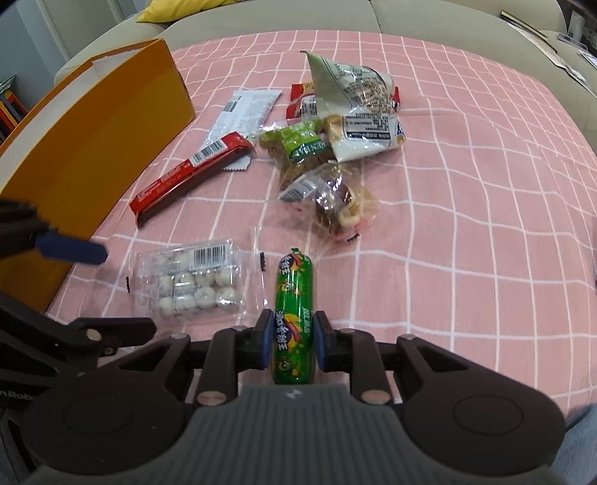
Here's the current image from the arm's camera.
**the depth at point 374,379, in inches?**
Around 2.6 in

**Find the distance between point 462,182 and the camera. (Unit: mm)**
Around 207 mm

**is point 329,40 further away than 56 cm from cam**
No

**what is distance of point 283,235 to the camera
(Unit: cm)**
Around 20.6 cm

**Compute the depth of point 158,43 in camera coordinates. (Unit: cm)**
Around 19.5 cm

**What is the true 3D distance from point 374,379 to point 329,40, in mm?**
Around 495 mm

